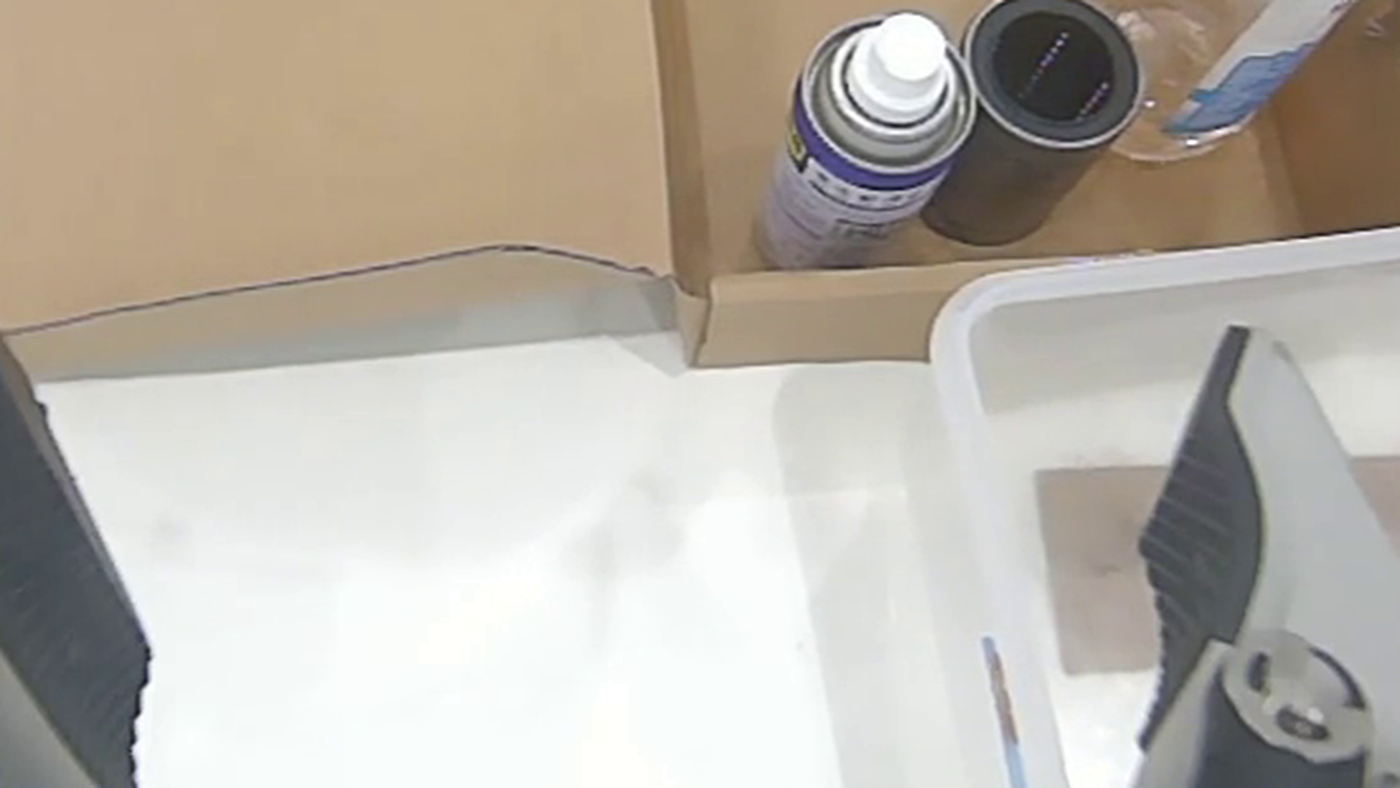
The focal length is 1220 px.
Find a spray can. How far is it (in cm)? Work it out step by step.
Pixel: (877, 135)
Edges: (788, 124), (947, 169)
Apparent size = √((947 - 788)² + (169 - 124)²) = 165 px
Actual size ≈ 4.0 cm
Depth = focal length × actual size / apparent size = 1220 × 4.0 / 165 = 29.6 cm
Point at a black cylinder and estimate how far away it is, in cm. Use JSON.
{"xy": [1058, 80], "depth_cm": 34.1}
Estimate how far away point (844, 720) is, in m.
0.340
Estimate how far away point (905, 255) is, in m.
0.385
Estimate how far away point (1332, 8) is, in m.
0.310
